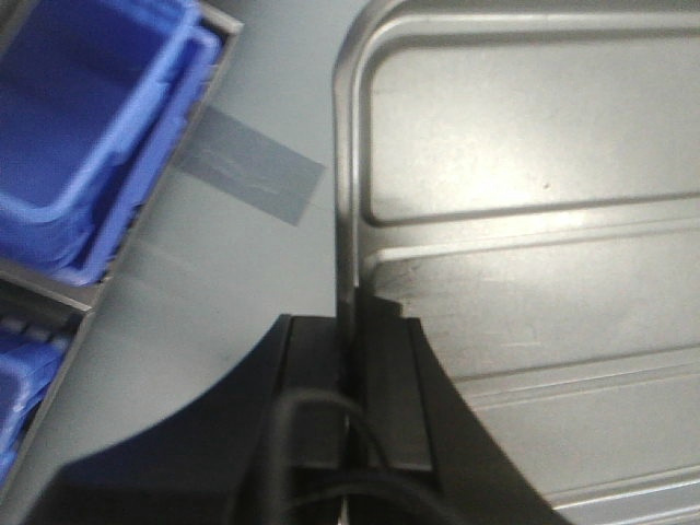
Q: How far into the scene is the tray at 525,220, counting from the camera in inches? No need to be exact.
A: 5
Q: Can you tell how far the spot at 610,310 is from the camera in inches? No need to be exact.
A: 6
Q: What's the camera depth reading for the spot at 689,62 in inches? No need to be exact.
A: 6
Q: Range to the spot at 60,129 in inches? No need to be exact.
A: 34
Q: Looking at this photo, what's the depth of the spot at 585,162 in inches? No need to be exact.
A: 5
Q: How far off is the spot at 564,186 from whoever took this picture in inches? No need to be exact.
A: 5
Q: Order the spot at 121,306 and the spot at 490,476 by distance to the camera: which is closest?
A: spot at 490,476
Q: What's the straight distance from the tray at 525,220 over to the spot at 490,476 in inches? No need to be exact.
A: 3
